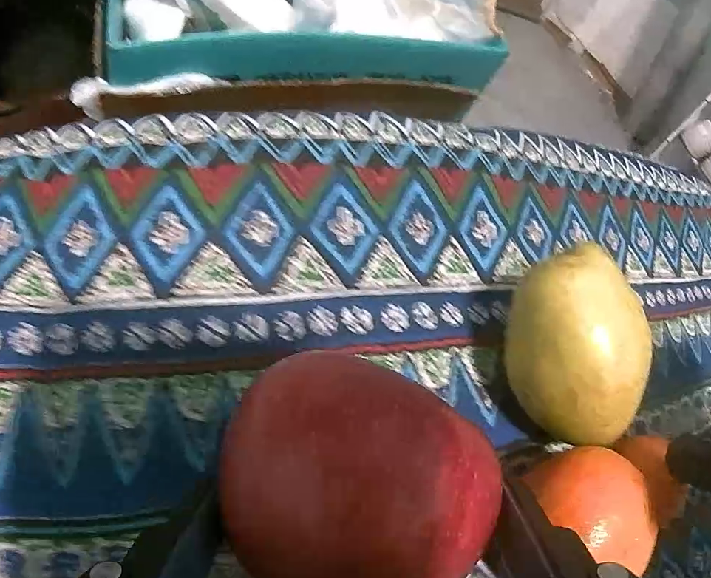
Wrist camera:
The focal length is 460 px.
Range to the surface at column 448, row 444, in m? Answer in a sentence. The depth of the surface at column 448, row 444 is 0.090 metres.
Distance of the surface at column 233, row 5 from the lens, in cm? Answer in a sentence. Looking through the camera, the surface at column 233, row 5 is about 31.6 centimetres away.
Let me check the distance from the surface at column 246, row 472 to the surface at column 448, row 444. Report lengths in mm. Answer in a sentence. The distance from the surface at column 246, row 472 to the surface at column 448, row 444 is 43 millimetres.
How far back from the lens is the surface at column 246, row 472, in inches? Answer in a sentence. The surface at column 246, row 472 appears at a camera distance of 3.4 inches.
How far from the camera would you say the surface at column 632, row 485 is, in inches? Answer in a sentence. From the lens, the surface at column 632, row 485 is about 5.0 inches away.
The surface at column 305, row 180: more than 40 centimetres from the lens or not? No
